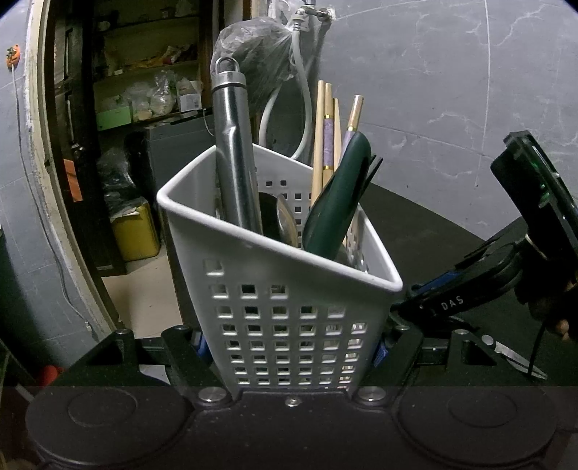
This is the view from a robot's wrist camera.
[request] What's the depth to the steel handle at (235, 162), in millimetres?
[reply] 119 millimetres
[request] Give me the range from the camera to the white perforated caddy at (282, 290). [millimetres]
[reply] 99 millimetres
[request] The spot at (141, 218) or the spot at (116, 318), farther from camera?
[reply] the spot at (141, 218)
